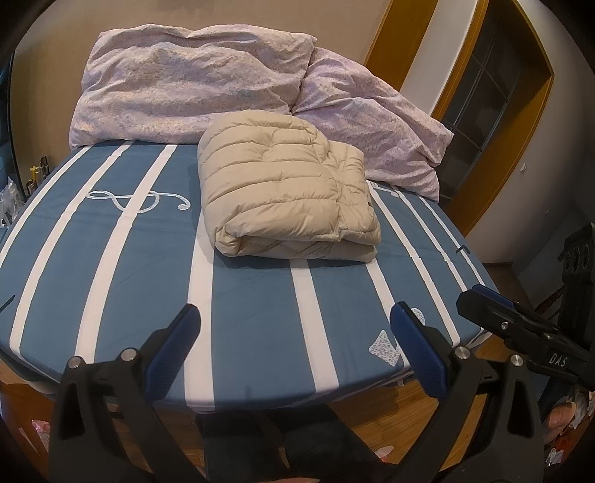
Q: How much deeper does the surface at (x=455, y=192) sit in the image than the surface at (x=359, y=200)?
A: It's 122.4 cm deeper.
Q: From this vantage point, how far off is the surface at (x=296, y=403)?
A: Somewhere near 20.8 cm.
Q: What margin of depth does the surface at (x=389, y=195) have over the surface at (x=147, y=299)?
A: Depth difference is 39.8 cm.
